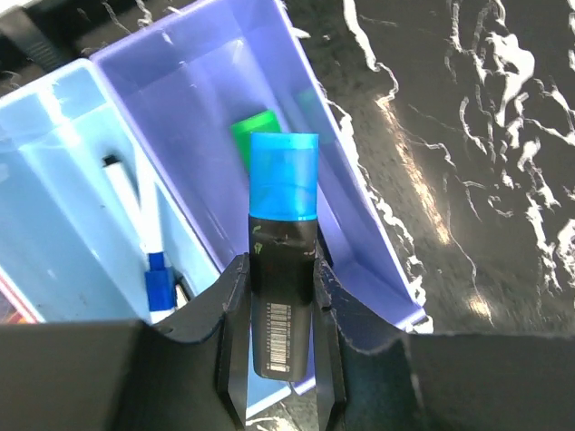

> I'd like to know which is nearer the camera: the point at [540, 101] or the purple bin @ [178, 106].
The purple bin @ [178, 106].
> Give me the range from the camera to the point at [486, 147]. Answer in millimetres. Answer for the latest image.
Around 243 millimeters.
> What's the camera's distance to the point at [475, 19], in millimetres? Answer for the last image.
Around 223 millimeters.
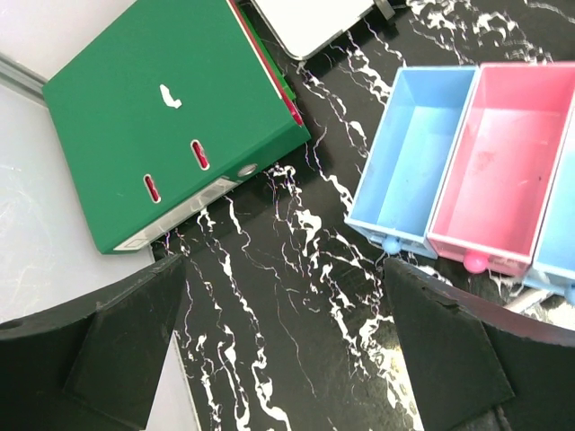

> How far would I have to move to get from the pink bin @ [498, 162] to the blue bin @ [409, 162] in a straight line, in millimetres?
Around 87 millimeters.
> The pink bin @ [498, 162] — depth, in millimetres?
Around 346 millimeters.
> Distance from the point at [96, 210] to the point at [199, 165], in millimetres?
Around 169 millimeters.
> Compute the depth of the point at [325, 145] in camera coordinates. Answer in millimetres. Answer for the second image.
Around 445 millimeters.
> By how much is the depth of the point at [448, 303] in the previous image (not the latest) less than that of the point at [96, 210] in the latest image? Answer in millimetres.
206 millimeters.
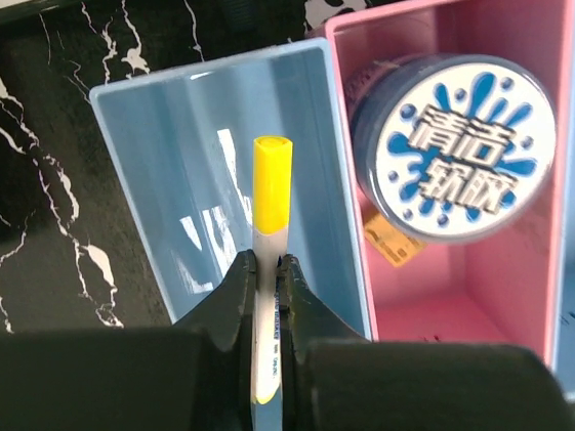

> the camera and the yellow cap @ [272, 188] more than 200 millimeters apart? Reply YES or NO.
NO.
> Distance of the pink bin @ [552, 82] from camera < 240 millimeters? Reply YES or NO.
YES.
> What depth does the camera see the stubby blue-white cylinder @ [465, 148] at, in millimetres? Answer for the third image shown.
Around 132 millimeters.
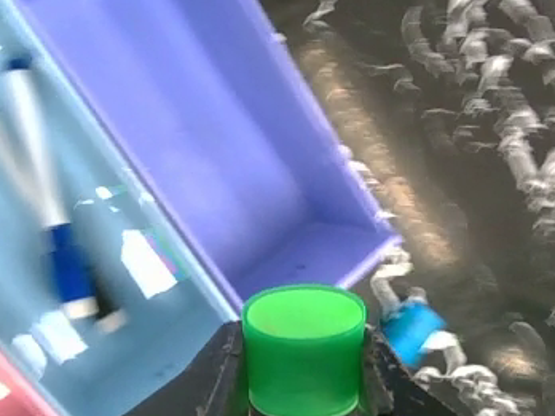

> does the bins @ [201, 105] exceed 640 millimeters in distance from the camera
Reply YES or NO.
NO.
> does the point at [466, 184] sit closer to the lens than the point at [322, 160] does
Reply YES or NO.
NO.
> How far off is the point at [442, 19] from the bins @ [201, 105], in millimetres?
Around 148 millimeters.
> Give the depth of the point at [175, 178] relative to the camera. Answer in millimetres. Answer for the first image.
Around 200 millimeters.
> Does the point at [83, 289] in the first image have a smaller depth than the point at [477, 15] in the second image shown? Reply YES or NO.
YES.
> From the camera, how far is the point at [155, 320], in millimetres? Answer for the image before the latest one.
Around 234 millimeters.
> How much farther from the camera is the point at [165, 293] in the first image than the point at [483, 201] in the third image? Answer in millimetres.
58 millimeters.
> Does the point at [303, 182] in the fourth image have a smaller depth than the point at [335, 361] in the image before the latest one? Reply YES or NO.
NO.
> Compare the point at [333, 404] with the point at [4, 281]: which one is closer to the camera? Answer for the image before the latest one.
The point at [333, 404].
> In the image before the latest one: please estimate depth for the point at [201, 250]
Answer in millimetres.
Around 214 millimeters.
